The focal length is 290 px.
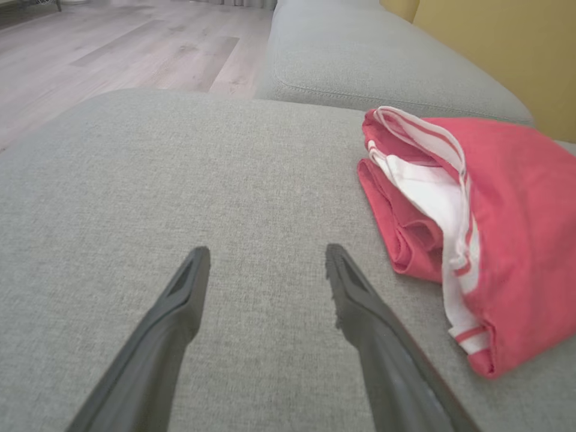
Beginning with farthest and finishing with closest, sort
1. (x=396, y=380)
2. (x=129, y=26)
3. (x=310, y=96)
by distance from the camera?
1. (x=129, y=26)
2. (x=310, y=96)
3. (x=396, y=380)

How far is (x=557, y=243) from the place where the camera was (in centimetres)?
17.5

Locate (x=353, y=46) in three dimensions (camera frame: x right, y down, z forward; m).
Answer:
(0.145, -0.376, 0.673)

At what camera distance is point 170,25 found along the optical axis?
2.169 m

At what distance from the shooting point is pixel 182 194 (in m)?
0.212

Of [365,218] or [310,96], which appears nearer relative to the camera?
[365,218]

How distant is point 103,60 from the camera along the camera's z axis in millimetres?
1458

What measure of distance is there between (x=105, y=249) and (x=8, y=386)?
0.080 meters

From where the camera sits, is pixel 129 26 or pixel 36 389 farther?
pixel 129 26

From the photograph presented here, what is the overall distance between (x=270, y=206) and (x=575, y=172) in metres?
0.224

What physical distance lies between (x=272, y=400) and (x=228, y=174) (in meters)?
0.163

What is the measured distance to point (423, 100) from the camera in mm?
559

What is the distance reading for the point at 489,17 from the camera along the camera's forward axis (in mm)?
847

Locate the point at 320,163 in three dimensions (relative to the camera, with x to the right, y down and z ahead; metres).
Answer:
(0.028, -0.045, 0.260)

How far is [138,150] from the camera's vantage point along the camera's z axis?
0.251 m

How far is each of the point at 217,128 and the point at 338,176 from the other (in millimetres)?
132

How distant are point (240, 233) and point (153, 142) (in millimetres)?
141

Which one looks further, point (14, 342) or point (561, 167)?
point (561, 167)

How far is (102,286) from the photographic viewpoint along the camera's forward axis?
152 mm

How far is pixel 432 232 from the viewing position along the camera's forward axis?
0.559ft

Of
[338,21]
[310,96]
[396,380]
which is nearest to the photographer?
[396,380]

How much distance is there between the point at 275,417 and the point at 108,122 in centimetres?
30.8

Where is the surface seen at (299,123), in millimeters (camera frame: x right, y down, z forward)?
(12, -100, 325)
